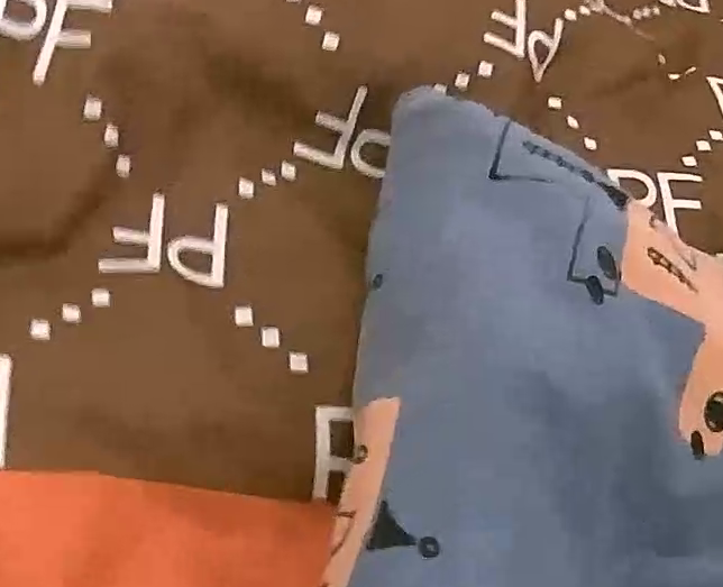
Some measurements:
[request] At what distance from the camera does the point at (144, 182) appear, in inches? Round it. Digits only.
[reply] 8
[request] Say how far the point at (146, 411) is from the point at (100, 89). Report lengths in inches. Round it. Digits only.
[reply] 3
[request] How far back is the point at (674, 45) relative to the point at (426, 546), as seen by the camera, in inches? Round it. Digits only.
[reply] 7
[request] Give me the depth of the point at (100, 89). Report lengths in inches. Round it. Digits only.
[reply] 8
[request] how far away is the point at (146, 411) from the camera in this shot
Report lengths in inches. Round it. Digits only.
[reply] 7
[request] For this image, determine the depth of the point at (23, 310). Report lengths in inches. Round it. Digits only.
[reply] 7
